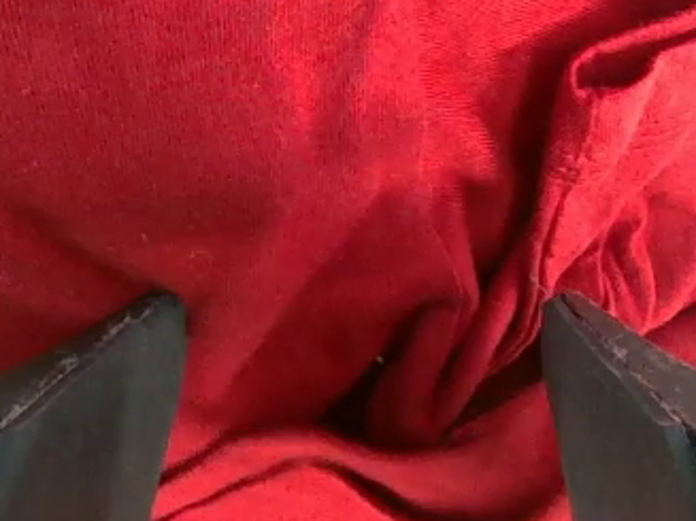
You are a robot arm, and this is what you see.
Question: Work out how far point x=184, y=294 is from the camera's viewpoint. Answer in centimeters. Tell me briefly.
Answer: I'd say 14.1 cm.

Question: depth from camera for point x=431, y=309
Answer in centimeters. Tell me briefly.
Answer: That's 16.4 cm.

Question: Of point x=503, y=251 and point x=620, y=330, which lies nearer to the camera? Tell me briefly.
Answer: Point x=620, y=330, it seems.

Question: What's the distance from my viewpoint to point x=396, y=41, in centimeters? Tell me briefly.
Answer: Roughly 12.7 cm from the viewpoint.

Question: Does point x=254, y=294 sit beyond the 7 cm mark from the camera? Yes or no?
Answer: yes

